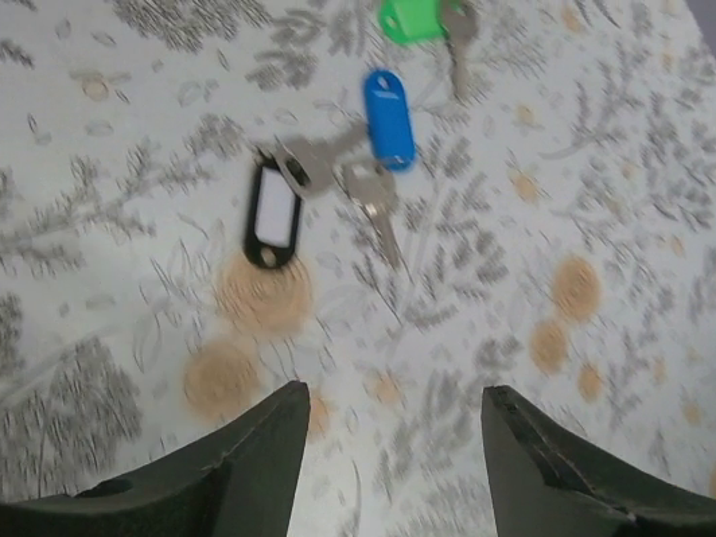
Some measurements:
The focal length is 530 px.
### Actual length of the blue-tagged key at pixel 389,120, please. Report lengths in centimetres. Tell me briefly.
Around 4.7 centimetres long.

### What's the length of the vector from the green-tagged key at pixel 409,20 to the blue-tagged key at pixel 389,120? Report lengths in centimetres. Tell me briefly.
About 5.7 centimetres, straight-line.

